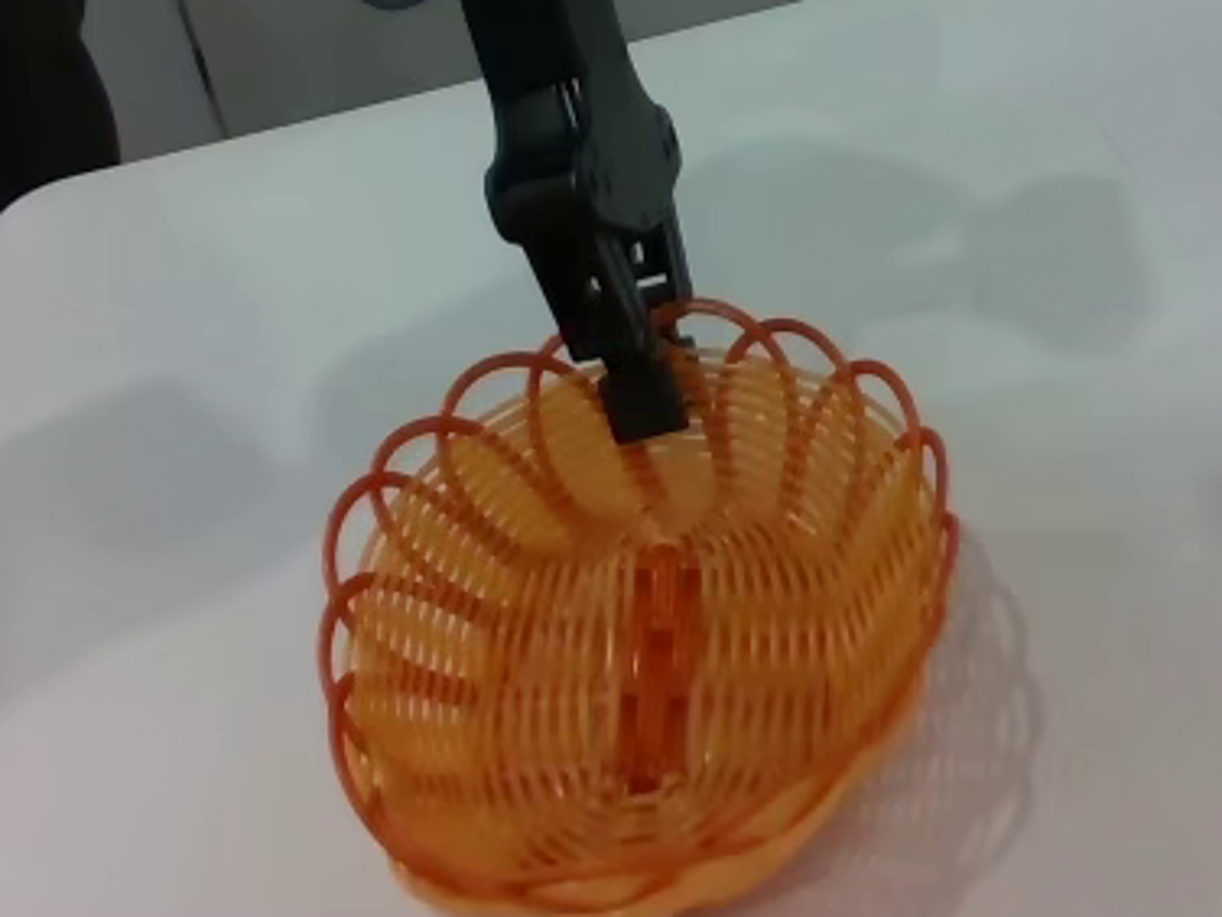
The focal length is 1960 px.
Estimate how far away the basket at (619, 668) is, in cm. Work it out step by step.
True size ≈ 14.9 cm
Edges: (331, 711), (956, 535)
Size in pixels = sqrt((956 - 331)^2 + (711 - 535)^2) = 649 px
Depth = focal length * true size / size in pixels = 1960 * 14.9 / 649 = 45.0 cm
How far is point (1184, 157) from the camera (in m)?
0.671
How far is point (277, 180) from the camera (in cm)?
74.6
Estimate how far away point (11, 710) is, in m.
0.500
